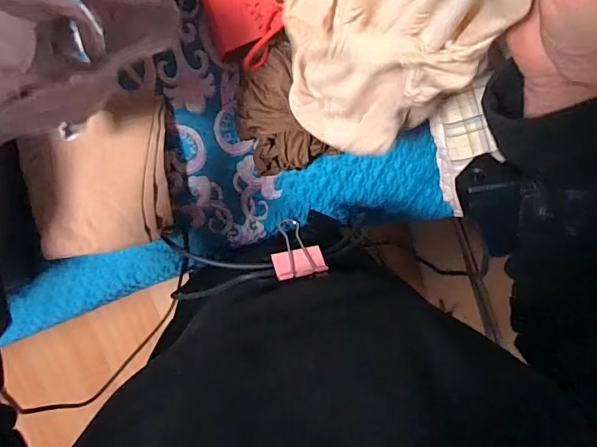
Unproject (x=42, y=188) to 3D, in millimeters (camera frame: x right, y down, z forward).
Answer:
(-272, -38, 467)

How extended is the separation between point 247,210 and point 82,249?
18.4 cm

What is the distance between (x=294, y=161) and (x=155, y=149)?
0.146 metres

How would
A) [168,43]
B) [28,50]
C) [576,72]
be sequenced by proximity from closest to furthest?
[576,72] → [28,50] → [168,43]

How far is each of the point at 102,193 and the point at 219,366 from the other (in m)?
0.227

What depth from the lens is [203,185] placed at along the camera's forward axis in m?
0.498

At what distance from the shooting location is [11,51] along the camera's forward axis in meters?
0.306

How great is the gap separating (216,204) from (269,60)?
0.171 meters

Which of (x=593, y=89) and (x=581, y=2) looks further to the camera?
(x=593, y=89)

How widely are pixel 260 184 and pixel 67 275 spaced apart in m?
0.255

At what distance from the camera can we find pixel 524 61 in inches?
9.08

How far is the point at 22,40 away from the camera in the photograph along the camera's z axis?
1.043 feet

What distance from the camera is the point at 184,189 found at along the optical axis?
503 millimetres

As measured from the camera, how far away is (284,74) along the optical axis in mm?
430

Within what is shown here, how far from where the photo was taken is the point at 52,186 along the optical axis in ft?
1.528

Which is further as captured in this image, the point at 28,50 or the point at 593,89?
the point at 28,50

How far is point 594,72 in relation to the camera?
0.203 metres

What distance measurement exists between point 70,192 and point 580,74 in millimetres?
456

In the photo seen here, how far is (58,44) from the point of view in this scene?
1.318 ft

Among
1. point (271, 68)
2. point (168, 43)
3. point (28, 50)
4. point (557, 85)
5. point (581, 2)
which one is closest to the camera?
point (581, 2)

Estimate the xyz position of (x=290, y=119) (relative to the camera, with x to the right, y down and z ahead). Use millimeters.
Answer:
(-8, -105, 445)

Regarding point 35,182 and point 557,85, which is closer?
point 557,85

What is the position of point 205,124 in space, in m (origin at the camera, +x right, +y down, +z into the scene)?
(-0.104, -0.110, 0.487)
